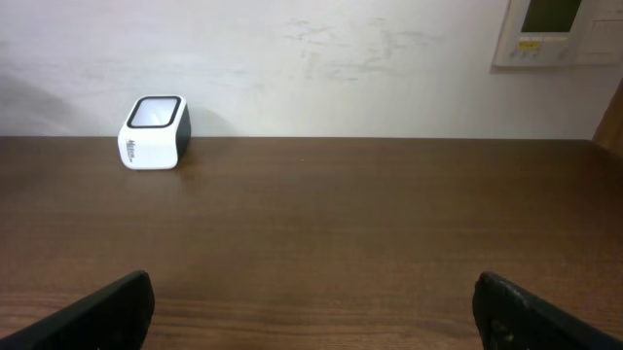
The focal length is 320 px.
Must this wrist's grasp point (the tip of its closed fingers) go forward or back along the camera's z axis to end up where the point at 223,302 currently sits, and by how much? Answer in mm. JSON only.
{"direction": "forward", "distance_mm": 197}

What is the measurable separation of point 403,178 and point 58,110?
659mm

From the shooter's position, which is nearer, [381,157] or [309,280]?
[309,280]

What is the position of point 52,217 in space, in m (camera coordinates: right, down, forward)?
(-0.332, 0.056, 0.405)

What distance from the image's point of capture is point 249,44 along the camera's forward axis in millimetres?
550

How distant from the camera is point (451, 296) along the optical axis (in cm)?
29.8

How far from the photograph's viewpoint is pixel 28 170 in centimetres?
51.0

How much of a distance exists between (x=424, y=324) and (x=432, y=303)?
2.6 centimetres

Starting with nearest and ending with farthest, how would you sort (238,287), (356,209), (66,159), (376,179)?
(238,287) → (356,209) → (376,179) → (66,159)

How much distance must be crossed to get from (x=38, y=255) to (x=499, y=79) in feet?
2.421

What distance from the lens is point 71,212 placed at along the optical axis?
41.3cm

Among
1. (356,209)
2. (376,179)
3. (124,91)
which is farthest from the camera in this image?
(124,91)

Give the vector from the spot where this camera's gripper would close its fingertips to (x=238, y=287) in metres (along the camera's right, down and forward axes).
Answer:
(-0.069, 0.076, 0.213)

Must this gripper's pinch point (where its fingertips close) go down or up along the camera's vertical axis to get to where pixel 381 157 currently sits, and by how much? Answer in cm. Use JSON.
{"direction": "up", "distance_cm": 6.4}

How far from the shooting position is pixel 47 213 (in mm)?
411

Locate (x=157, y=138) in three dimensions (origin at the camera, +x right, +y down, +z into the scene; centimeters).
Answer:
(-23.4, -5.5, 48.7)

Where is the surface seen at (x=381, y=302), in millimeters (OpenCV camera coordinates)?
(67, 120, 292)

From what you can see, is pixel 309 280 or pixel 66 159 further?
pixel 66 159

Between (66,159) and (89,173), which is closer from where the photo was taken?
(89,173)

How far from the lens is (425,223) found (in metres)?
0.396

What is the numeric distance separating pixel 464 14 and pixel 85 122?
0.730m

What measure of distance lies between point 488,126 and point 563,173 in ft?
0.511

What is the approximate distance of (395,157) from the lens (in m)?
0.557

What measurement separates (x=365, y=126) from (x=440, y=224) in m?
0.282

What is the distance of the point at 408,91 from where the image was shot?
0.589 meters

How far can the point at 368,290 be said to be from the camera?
304 mm

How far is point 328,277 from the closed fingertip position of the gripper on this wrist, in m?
0.234
